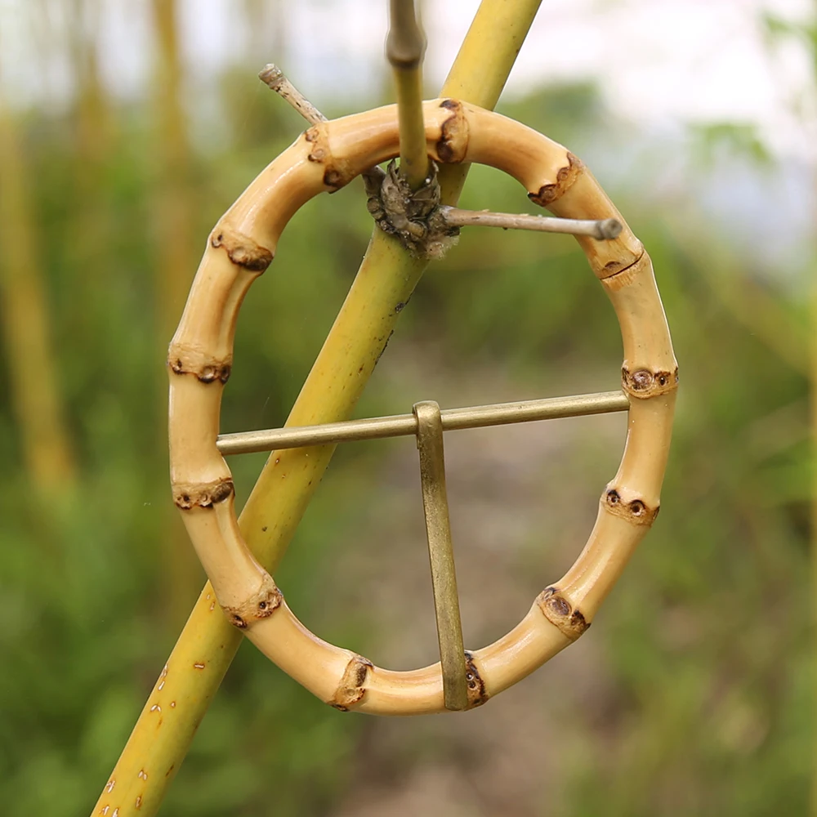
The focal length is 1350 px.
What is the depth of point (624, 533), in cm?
21.7
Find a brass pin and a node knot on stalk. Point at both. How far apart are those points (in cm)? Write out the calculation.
Brass pin: at (408, 424), depth ≈ 20.8 cm
Node knot on stalk: at (411, 212), depth ≈ 20.4 cm
Offset in the image plane ≈ 3.2 cm
Depth offset = 20.8 - 20.4 = 0.4 cm
Distance = √(offset in the image plane² + depth offset²) = √(3.2² + 0.4²) = 3.2 cm
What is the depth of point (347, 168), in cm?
20.3
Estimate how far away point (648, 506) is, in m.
0.22
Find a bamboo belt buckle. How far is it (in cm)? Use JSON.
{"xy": [428, 422], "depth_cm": 20.8}
